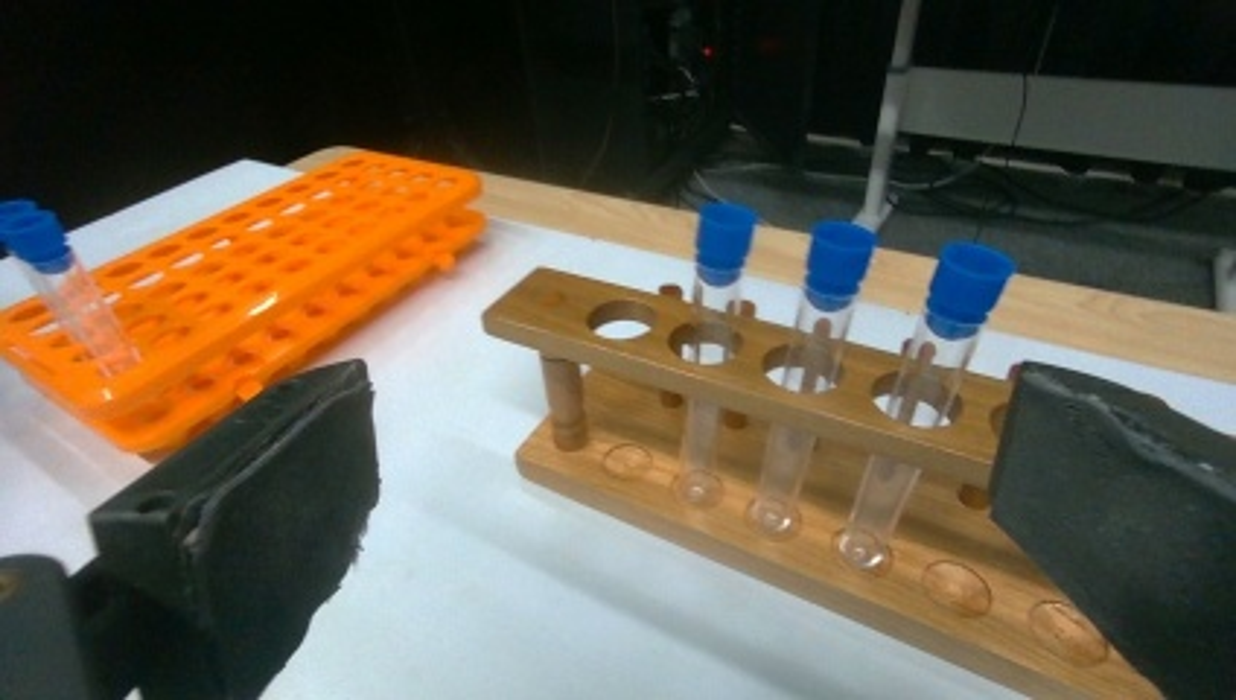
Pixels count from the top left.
With respect to the orange rack located at column 246, row 290, where is the blue-capped test tube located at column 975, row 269 in depth from the camera: farther or closer?
Answer:
closer
With the blue cap located at column 727, row 220 as reference, answer right or left: where is the blue-capped test tube in the image?
Answer:
right
Is the blue cap located at column 727, row 220 under 0.03 m across?
Answer:
yes
